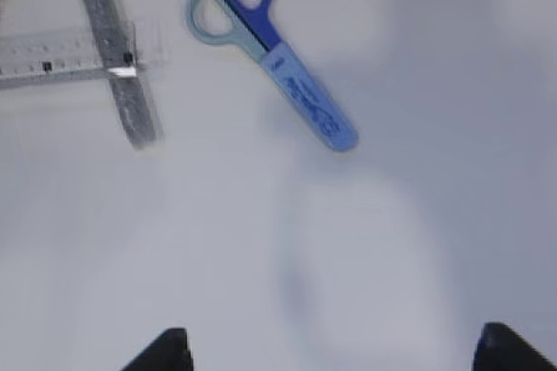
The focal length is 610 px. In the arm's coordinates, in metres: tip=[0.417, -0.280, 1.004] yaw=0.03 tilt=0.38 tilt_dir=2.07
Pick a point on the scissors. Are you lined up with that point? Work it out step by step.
Scissors: at (253, 32)
Spot straight below the gripper: (392, 224)
Gap right in the image ≈ -0.079 m
Gap up in the image ≈ 0.106 m
Image right, in the arm's axes = (cos(yaw), sin(yaw)) = (cos(0.03), sin(0.03)) = (1.000, 0.030)
Image up, in the arm's axes = (-sin(yaw), cos(yaw)) = (-0.030, 1.000)
Move = gap right * image right + gap up * image up = -0.079 * (1.000, 0.030) + 0.106 * (-0.030, 1.000) = (-0.082, 0.104) m
Target = tip + move = (0.417, -0.280) + (-0.082, 0.104) = (0.335, -0.176) m
Distance to move = sqrt((-0.082)^2 + 0.104^2) = 0.132 m
Lined up (within 0.02 m)? 0.132 >= 0.02, so no
